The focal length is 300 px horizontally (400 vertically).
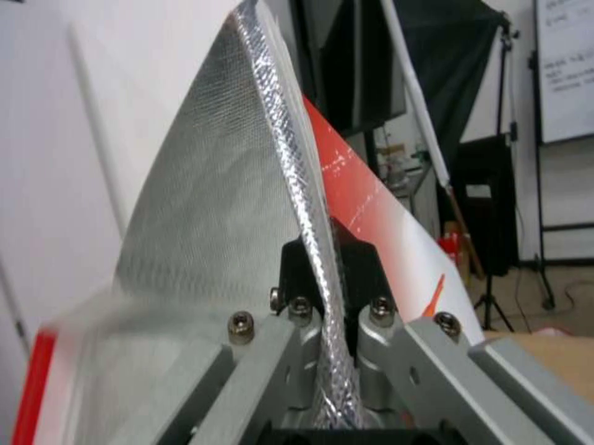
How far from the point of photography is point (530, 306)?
198.3 cm

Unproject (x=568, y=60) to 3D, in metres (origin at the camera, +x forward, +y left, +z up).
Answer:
(1.771, -1.604, 0.717)

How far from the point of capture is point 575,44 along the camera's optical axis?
174.3 centimetres

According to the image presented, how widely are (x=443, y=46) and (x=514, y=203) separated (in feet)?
5.41

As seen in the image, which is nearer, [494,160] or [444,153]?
[444,153]

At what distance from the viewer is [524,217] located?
2.28m

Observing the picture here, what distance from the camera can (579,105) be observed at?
179.3 centimetres

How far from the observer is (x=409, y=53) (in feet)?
3.66

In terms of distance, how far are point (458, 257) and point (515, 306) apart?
0.45 meters

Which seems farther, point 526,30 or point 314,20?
point 526,30

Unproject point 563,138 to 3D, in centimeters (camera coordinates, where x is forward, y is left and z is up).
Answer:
(186.2, -165.5, 38.8)

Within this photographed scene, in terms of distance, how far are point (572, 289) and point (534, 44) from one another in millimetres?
1248

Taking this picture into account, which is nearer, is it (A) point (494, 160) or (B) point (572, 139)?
(B) point (572, 139)

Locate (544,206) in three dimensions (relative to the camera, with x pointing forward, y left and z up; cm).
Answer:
(225.6, -186.3, 7.8)

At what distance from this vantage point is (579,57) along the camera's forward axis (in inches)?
68.77

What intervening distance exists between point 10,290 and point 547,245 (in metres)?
2.99

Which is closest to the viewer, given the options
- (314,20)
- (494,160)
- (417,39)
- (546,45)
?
(314,20)

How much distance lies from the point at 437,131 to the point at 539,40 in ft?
4.26

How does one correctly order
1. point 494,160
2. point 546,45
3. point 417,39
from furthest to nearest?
point 494,160 → point 546,45 → point 417,39

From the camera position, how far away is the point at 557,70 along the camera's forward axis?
5.921 feet

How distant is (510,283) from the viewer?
2.24m

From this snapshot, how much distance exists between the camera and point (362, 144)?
133.8 centimetres

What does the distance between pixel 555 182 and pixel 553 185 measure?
2.1 cm
